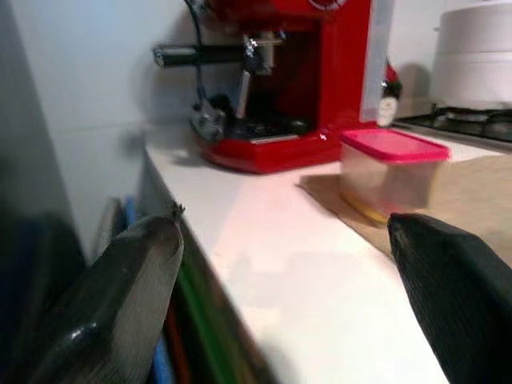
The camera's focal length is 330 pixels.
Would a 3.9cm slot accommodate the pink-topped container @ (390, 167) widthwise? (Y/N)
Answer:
N.
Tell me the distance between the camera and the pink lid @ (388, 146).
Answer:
28.2cm.
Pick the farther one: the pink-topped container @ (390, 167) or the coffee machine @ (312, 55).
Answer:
The coffee machine.
